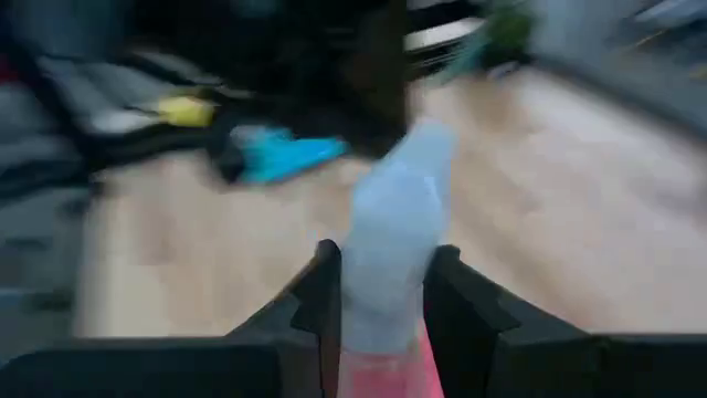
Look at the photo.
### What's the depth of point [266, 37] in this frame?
~9.1 inches.

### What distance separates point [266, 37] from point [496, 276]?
~10.9 inches.

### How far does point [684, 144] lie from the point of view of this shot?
~18.0 inches.

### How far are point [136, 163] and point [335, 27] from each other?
~14.6 inches.

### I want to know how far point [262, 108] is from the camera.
~10.2 inches.

